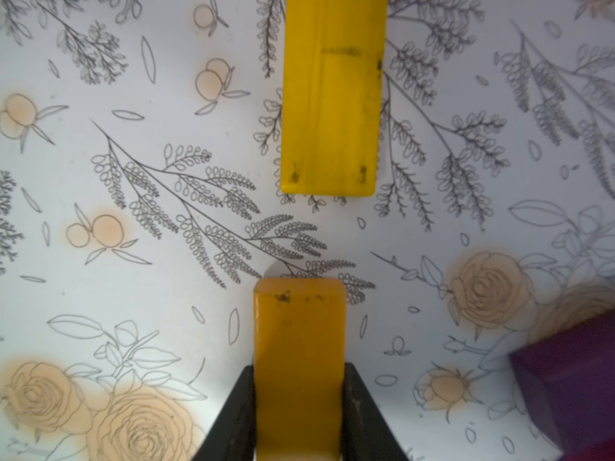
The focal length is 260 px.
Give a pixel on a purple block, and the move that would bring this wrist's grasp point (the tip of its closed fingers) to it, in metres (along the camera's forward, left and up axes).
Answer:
[594, 371], offset (-0.005, -0.098, 0.008)

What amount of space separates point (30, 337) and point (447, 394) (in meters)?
0.16

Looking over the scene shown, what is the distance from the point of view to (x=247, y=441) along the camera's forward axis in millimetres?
77

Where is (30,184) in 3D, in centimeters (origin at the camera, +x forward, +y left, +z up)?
(8.9, 10.1, 1.6)

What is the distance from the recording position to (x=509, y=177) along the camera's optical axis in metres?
0.10

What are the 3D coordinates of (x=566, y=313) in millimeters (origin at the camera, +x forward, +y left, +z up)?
(102, -98, -29)

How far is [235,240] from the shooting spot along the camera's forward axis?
0.09 metres

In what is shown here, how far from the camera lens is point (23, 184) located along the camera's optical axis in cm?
8.9

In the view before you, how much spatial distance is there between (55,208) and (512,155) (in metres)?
0.17

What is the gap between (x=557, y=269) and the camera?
101 mm

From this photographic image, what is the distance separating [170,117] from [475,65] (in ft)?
0.35

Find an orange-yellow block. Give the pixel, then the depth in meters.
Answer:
(298,350), 0.082 meters

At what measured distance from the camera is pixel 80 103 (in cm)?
8.8

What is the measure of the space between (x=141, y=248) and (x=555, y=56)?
161 millimetres

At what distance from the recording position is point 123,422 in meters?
0.10

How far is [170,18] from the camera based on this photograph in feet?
0.29

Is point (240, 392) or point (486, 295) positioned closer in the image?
point (240, 392)

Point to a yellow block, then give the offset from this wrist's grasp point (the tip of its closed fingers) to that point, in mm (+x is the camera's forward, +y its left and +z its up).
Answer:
[332,100], offset (-16, -11, 88)
